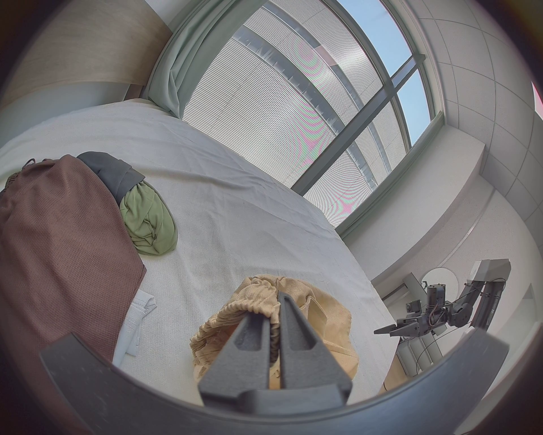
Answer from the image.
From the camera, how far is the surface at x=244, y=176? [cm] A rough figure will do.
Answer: Approx. 75 cm
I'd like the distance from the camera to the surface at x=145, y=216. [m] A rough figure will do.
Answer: Approx. 0.19 m
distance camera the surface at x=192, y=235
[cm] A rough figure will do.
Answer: Approx. 28 cm
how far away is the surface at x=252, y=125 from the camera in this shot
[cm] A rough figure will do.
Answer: Approx. 103 cm
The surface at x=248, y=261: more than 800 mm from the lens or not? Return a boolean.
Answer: False
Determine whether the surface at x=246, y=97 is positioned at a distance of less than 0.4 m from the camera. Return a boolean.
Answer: False
